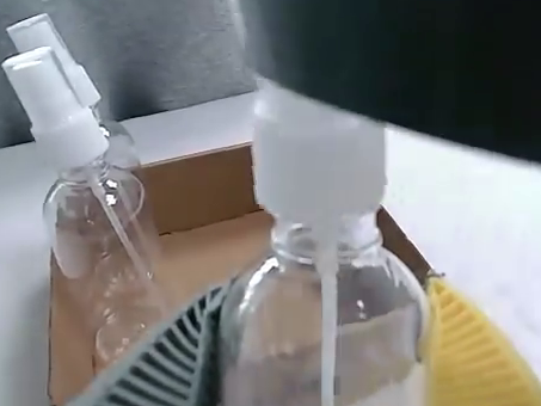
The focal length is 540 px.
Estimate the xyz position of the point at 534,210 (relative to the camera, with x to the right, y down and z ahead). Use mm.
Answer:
(167, 5, 333)

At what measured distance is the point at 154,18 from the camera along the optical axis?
1.405ft

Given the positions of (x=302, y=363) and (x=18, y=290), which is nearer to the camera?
(x=302, y=363)

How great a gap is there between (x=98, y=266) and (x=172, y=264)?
8.5cm

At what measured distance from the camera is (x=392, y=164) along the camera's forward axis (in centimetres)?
38.7

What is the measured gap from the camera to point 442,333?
0.337 ft

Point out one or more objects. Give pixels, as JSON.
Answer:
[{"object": "clear bottle", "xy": [320, 365]}]

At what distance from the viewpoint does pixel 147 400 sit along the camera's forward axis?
8.8 cm

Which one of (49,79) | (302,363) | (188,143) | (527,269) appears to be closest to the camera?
(302,363)

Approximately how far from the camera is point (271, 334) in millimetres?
102

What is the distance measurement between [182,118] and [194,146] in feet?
0.162

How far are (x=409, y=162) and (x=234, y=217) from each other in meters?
0.136

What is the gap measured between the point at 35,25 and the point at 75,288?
113 mm

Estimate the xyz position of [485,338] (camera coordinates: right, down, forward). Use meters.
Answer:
(0.040, 0.025, 0.100)

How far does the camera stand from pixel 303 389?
0.333 feet

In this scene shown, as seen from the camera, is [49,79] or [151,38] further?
[151,38]

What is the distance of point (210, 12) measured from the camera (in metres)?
0.440

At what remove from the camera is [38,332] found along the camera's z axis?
0.290 m
